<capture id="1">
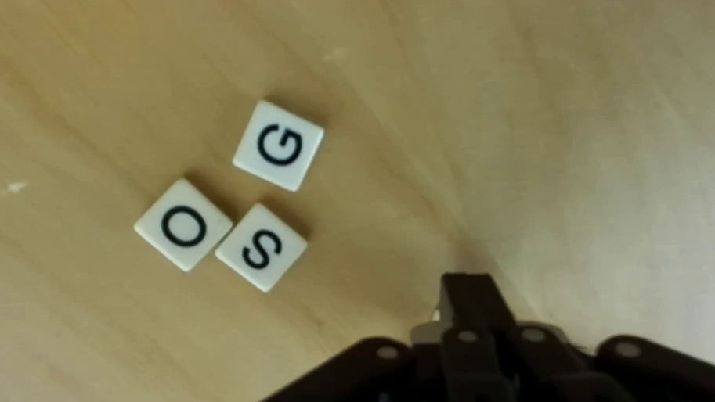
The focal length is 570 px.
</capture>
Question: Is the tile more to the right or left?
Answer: left

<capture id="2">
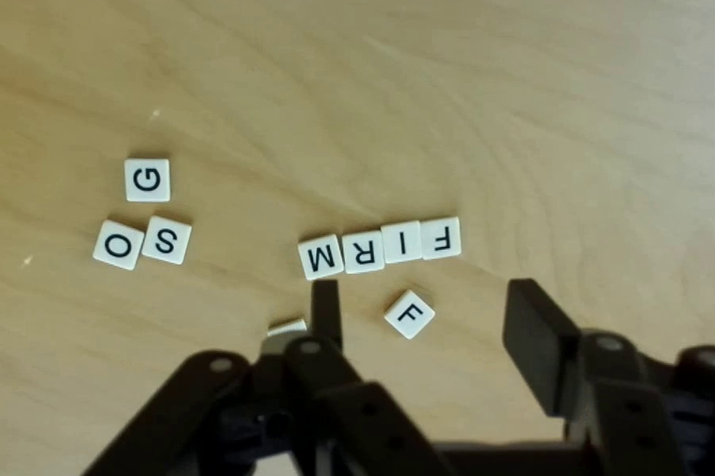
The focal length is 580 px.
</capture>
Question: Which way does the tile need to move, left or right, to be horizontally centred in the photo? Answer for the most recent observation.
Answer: right

